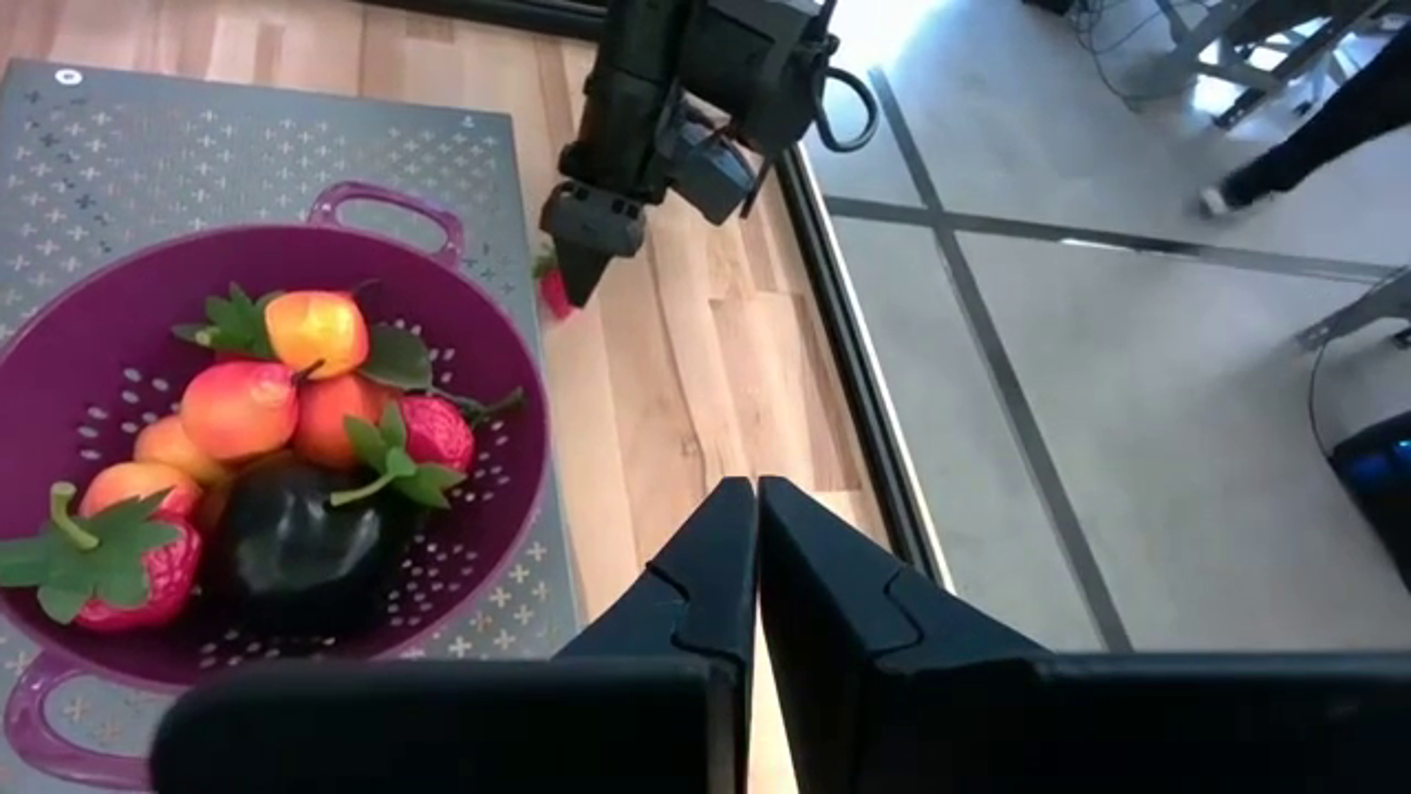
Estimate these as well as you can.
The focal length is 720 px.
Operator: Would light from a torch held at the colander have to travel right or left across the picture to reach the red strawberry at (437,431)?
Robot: right
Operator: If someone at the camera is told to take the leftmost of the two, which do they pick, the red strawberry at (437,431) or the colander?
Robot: the colander
